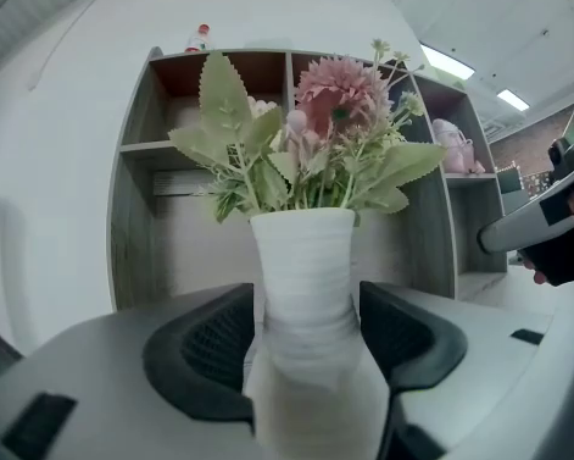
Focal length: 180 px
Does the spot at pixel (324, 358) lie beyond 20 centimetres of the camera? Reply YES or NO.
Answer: NO
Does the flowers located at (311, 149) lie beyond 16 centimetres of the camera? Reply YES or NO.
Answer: NO
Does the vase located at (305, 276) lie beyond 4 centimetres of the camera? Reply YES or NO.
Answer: YES
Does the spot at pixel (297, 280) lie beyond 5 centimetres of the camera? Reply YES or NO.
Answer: YES
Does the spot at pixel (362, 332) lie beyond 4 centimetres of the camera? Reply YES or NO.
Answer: YES
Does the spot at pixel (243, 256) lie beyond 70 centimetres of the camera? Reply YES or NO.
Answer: NO
